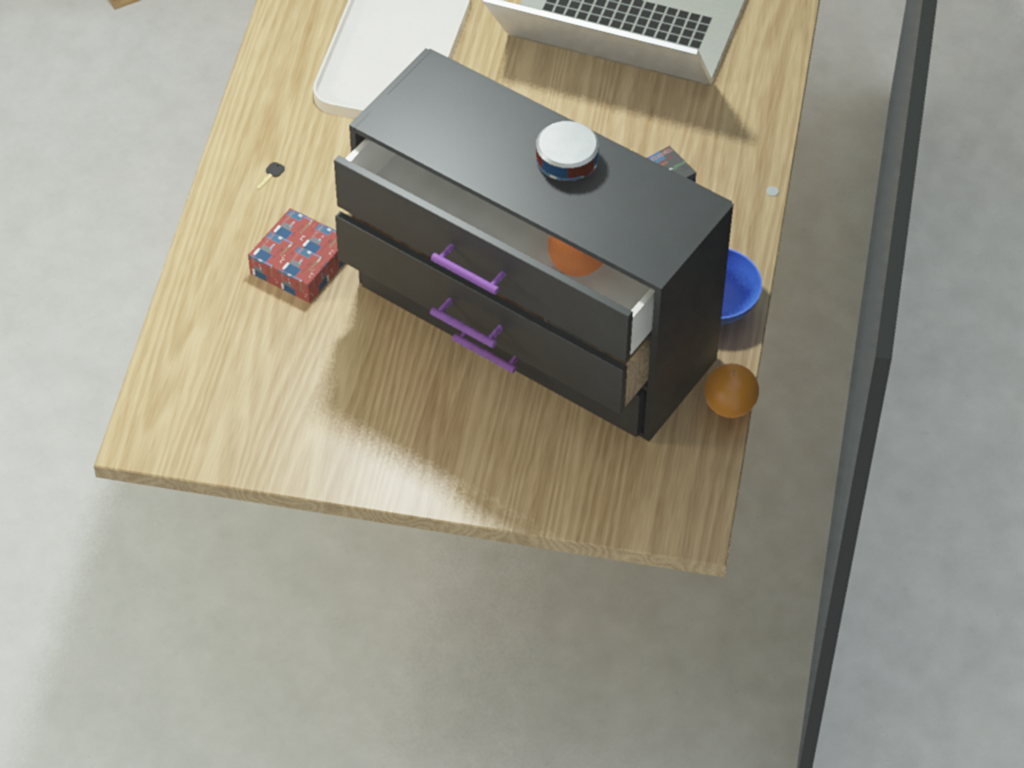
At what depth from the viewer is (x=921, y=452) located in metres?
4.538

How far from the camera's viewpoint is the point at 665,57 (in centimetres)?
404.2

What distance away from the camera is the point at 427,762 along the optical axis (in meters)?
4.167

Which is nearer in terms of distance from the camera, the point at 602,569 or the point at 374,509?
the point at 374,509

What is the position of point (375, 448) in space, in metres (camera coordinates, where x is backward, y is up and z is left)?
(-3.732, -0.091, 0.193)

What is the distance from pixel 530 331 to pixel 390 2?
88.1 cm

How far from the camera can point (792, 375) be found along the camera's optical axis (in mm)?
4637

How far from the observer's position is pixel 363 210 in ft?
12.025

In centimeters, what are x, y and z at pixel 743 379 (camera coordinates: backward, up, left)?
(-372.2, 0.6, -32.6)

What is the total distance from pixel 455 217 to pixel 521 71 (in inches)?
26.84

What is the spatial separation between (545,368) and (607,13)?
0.828m

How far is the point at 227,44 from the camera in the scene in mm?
5121

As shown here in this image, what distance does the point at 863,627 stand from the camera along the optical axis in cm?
432.3

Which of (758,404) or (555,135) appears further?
(758,404)

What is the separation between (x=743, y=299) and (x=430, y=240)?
0.532m

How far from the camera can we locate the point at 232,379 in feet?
12.483

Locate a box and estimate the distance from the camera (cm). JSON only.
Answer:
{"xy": [296, 255], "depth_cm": 388.9}

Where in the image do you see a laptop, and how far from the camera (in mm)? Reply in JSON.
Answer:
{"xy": [634, 16], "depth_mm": 4237}
